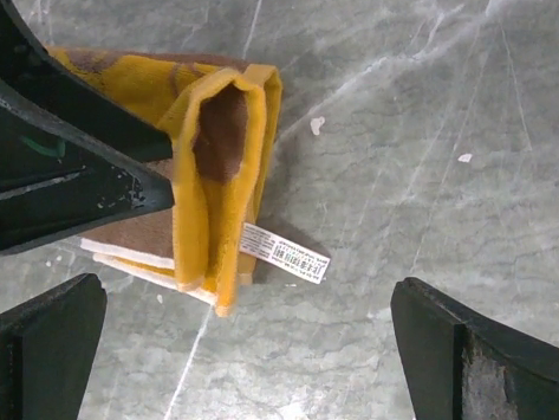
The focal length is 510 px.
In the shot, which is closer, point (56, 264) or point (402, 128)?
point (402, 128)

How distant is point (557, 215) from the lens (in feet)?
0.761

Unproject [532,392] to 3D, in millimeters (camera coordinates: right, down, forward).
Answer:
(35, 25, 70)

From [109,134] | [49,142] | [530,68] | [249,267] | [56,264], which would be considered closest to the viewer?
[49,142]

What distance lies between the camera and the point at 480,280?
0.244 metres

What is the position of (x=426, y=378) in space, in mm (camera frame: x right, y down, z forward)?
(33, 38, 117)

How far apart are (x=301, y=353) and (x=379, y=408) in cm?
4.9

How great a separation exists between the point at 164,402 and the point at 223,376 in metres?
0.047

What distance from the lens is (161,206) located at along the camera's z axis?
0.221m

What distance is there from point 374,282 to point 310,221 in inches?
1.81

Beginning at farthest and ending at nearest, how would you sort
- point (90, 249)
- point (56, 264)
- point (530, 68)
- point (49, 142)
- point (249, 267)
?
point (56, 264) > point (90, 249) > point (249, 267) > point (530, 68) > point (49, 142)

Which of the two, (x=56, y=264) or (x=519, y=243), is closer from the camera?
(x=519, y=243)

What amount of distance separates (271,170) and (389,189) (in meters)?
0.065

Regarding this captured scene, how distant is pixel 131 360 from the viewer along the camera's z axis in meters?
0.321

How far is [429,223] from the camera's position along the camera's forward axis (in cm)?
25.2

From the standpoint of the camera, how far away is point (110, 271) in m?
0.327

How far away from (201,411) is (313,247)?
122 millimetres

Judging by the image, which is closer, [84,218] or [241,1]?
[84,218]

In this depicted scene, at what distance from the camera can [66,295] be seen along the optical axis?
0.121 metres

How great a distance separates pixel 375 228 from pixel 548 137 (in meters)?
0.089

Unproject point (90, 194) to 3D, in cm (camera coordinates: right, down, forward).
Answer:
(-7.8, -0.6, 21.0)

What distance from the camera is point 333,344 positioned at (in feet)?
0.889

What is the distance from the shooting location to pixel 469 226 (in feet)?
0.806
